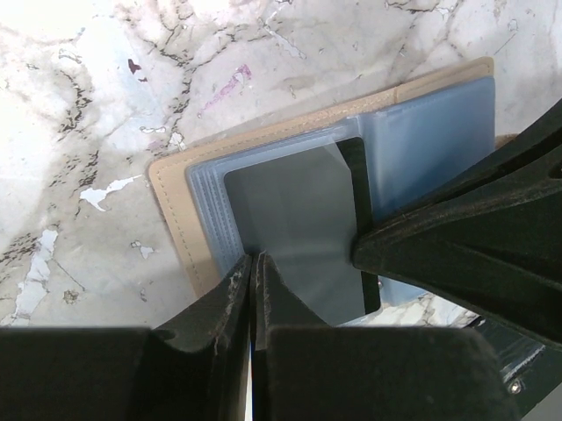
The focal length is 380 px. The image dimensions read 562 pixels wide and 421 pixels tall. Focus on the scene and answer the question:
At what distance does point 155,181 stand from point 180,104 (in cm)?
2.9

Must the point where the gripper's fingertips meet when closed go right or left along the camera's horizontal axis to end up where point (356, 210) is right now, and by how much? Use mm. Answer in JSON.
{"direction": "right", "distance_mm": 42}

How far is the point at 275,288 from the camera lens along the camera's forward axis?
10.4 centimetres

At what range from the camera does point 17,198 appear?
121 millimetres

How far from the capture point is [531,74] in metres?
0.211

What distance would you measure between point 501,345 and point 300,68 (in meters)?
0.240

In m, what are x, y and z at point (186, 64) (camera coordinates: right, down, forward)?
(-0.033, -0.051, 0.133)

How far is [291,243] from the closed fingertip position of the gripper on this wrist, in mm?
17

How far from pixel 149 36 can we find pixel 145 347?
12.1 cm

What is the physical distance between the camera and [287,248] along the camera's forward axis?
0.155 meters

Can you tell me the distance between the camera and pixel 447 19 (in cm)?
17.7

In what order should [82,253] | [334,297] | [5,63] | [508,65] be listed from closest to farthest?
[5,63], [82,253], [334,297], [508,65]

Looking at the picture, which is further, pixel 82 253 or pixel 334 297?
pixel 334 297

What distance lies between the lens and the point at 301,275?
0.161m

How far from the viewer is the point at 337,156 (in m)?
0.150

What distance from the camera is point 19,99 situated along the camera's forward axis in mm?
115

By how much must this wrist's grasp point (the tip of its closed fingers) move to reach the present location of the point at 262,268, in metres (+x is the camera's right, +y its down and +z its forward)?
(0.004, -0.002, -0.026)

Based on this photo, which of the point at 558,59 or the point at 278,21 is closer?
the point at 278,21

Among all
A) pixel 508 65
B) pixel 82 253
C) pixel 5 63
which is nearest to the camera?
pixel 5 63

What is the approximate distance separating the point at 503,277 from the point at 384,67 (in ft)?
0.325

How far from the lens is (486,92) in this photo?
0.560 ft

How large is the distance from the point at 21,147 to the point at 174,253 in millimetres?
63

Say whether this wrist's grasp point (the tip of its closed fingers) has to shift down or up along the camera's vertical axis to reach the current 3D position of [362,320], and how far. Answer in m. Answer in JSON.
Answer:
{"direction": "down", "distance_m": 0.036}

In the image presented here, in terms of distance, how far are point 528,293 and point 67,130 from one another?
0.166 metres

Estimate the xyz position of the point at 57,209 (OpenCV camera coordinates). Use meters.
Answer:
(-0.076, 0.000, 0.127)

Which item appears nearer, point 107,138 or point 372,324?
point 107,138

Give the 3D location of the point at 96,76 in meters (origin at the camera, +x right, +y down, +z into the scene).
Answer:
(-0.060, -0.044, 0.122)
